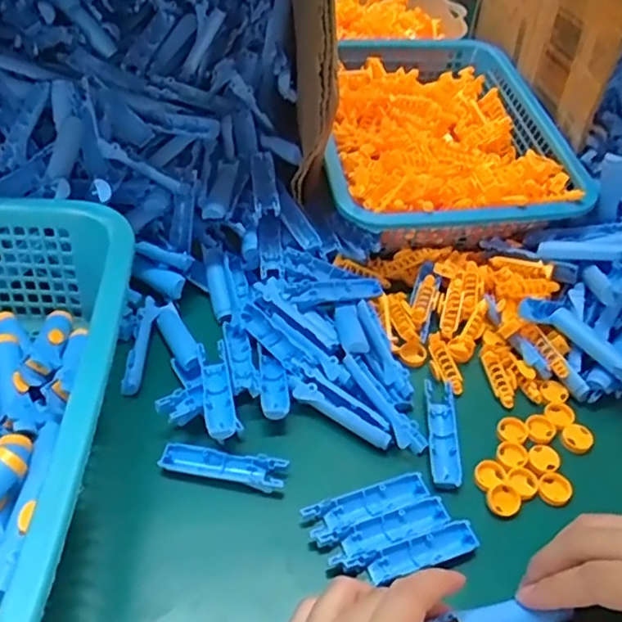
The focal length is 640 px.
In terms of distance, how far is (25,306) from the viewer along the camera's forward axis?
47.3 centimetres

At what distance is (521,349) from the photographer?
0.458 m

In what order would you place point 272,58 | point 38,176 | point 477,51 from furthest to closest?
point 477,51, point 272,58, point 38,176

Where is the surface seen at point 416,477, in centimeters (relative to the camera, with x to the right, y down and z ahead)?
(6.6, 10.4, 39.7)

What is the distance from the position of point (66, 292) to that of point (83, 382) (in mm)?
155

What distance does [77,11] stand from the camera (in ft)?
1.741

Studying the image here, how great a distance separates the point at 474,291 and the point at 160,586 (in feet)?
0.993

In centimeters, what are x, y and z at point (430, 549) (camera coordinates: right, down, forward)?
(6.9, 13.9, 37.1)

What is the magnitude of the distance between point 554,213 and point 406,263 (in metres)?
0.120

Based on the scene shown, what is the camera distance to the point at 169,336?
18.42 inches

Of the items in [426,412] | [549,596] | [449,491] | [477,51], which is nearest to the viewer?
[549,596]

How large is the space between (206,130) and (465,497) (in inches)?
12.91

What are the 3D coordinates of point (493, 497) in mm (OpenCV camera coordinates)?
(112, 114, 392)

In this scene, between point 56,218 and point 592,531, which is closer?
point 592,531

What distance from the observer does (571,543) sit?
33.1 cm

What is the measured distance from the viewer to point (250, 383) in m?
0.432

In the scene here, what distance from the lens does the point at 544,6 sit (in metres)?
0.577

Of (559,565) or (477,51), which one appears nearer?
(559,565)

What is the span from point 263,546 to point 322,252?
0.755 feet

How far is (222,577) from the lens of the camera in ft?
1.169

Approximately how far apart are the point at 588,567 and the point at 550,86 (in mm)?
436

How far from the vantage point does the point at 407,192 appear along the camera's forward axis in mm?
494

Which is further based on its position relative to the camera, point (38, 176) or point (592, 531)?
point (38, 176)
